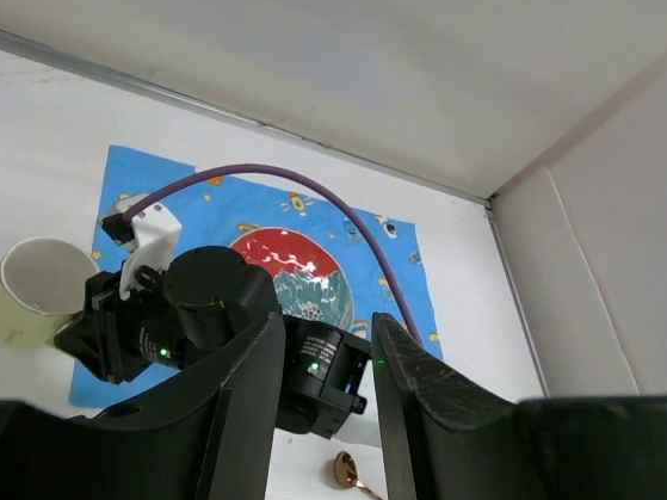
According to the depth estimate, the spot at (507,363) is 34.8 inches from the camera.
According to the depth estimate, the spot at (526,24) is 29.7 inches from the camera.
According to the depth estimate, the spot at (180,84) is 30.0 inches from the camera.
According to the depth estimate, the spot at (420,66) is 31.4 inches from the camera.
